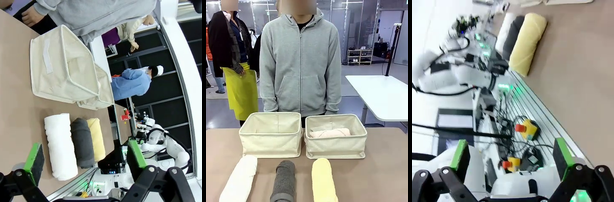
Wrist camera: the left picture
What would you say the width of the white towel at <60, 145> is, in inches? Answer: 3.2 in wide.
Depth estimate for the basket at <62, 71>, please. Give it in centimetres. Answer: It's 42.7 cm away.
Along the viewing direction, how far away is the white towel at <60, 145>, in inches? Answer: Roughly 17.4 in.
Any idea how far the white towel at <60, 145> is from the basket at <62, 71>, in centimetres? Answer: That's roughly 21.7 cm.
